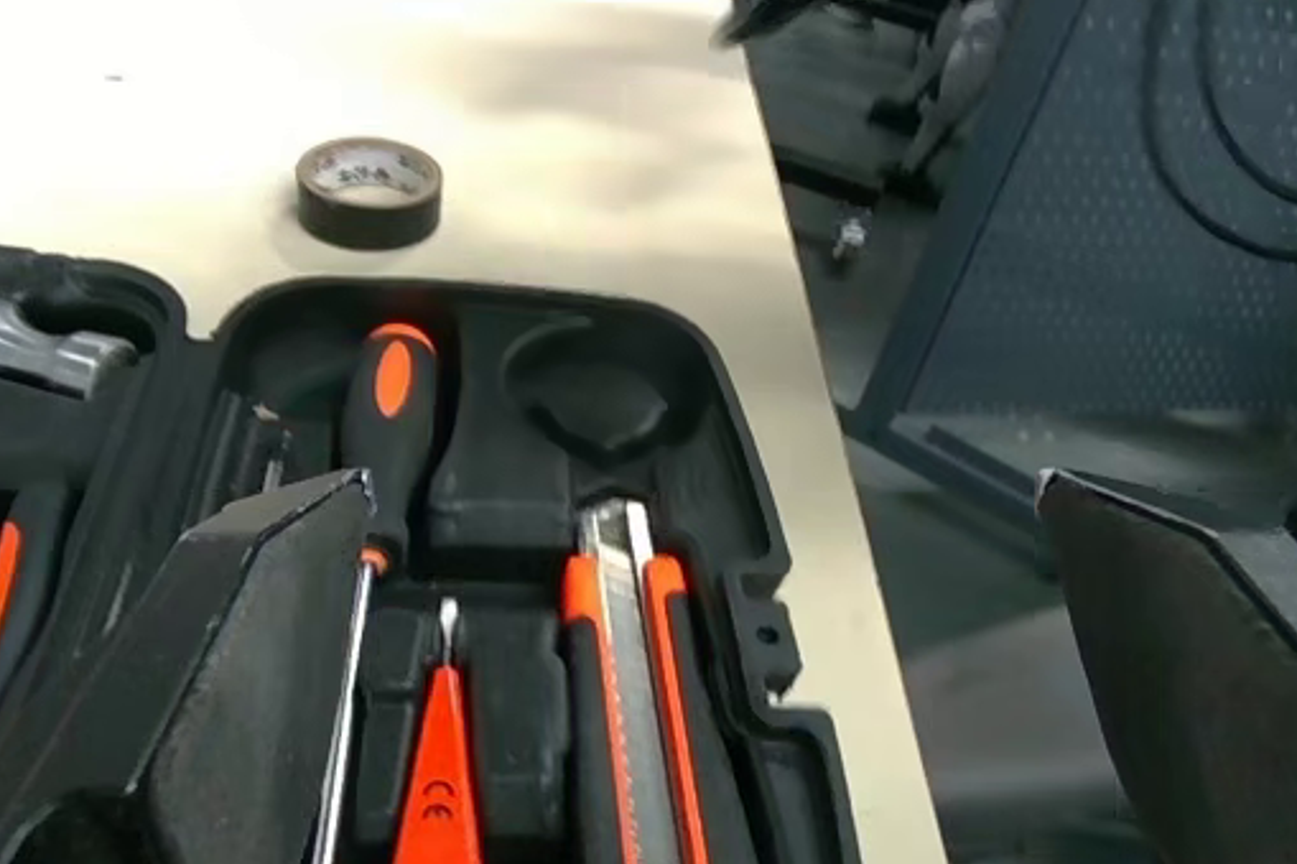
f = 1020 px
The tape roll: how wide, in metres?

0.048

Where along the depth axis is the tape roll, counting from the camera, in metres?

0.366

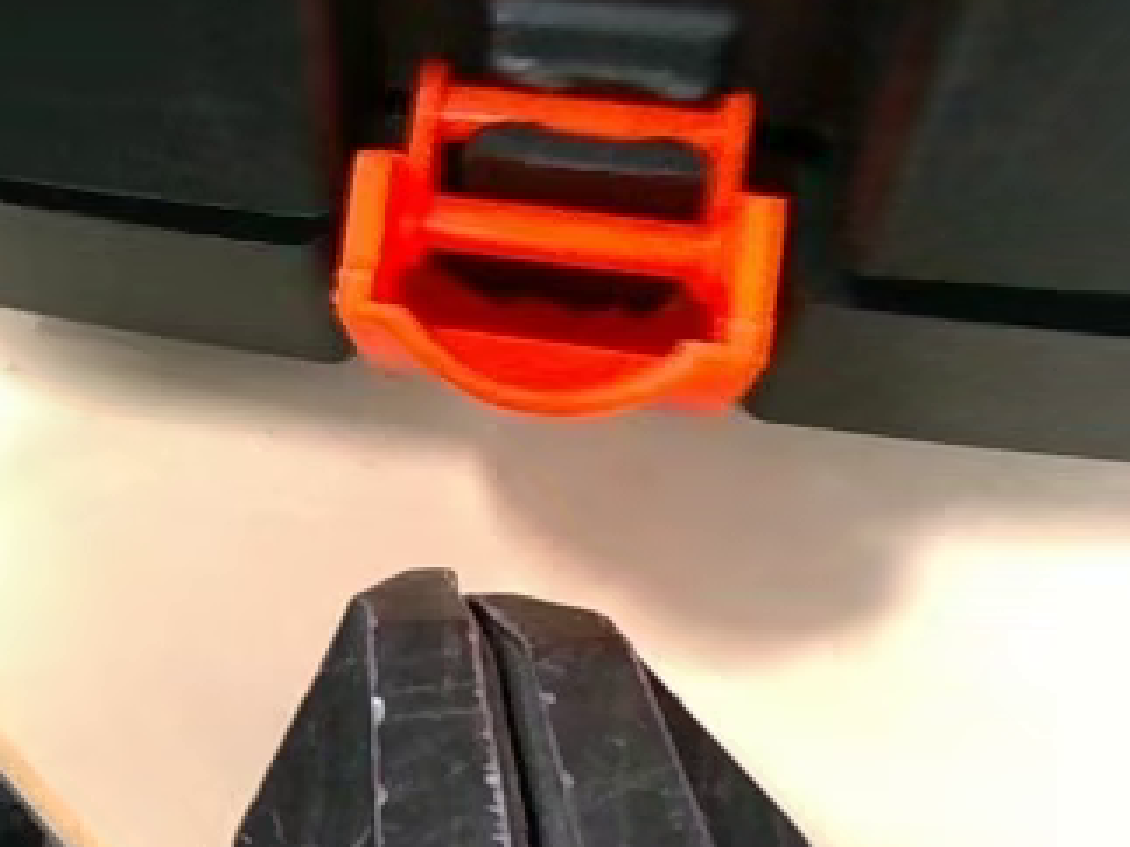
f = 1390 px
The orange latch: how wide, in metres?

0.027

Where along the depth axis is the orange latch, counting from the camera, in metres?

0.093

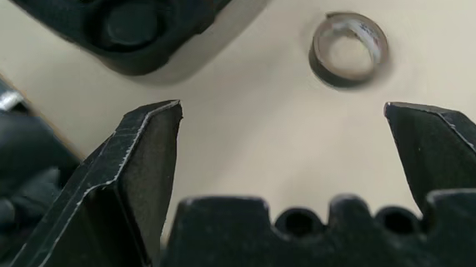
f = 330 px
Where along the depth axis is the tape roll, counting from the camera, in metres?

0.233

